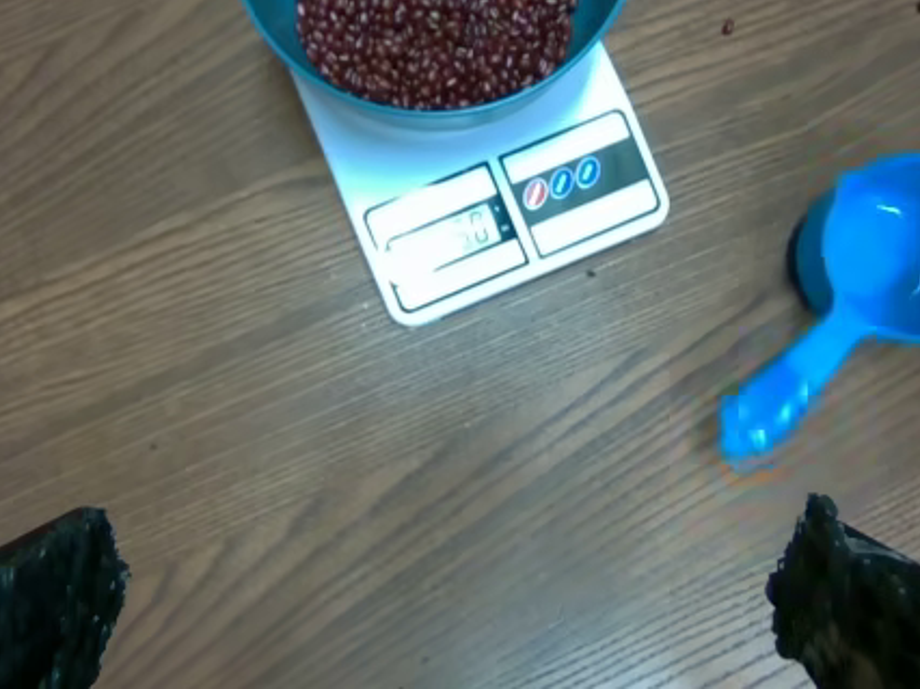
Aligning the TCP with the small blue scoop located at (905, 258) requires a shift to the right.
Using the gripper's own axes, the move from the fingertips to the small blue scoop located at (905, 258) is 229mm to the right, 66mm down and 265mm forward.
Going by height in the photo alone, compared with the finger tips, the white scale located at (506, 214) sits higher.
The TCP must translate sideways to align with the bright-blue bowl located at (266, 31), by 77mm to the left.
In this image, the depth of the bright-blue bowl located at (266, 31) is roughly 274mm.
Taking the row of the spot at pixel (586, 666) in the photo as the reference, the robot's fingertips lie above it.
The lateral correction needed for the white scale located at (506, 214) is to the right.
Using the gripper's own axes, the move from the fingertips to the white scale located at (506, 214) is 21mm to the right, 44mm down and 266mm forward.
